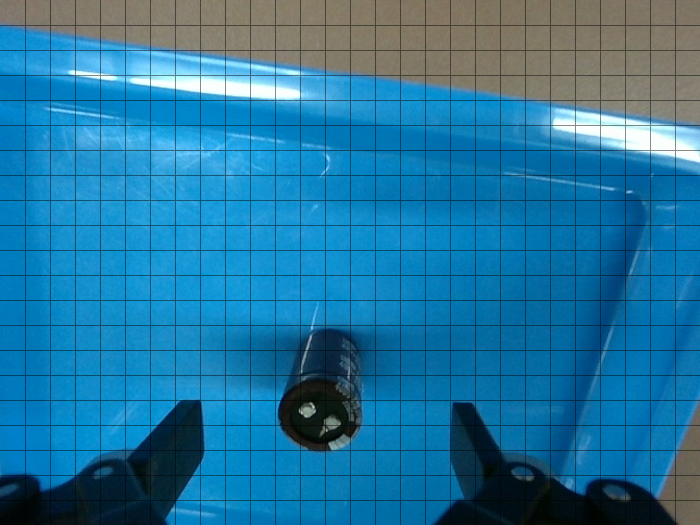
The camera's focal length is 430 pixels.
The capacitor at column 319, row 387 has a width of 2.7 centimetres.
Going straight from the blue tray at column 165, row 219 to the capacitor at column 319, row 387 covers 9.7 centimetres.
